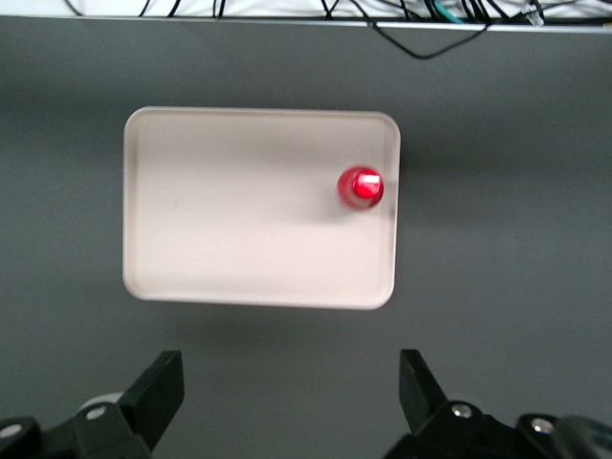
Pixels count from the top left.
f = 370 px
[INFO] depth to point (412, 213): 50.9 cm
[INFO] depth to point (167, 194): 51.6 cm
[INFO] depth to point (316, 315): 51.9 cm
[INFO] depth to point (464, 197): 50.7 cm
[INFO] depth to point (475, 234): 50.9 cm
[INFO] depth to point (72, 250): 52.3 cm
